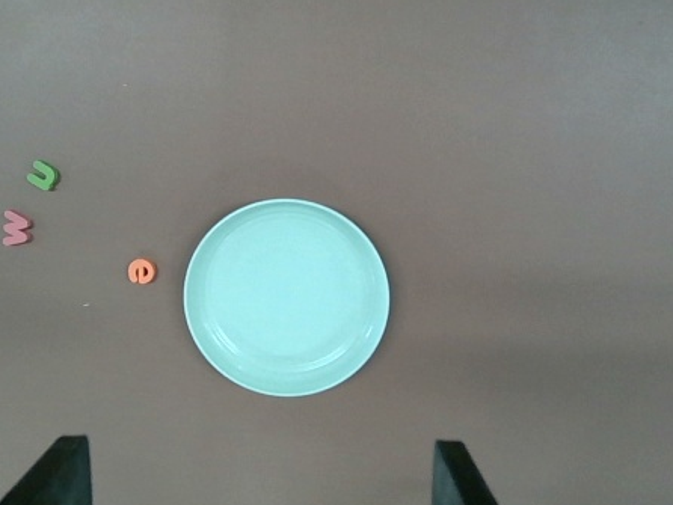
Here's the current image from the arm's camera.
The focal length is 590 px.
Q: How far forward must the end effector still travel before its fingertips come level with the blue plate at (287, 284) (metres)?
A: 0.416 metres
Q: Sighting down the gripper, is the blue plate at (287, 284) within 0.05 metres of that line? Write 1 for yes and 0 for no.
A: 1
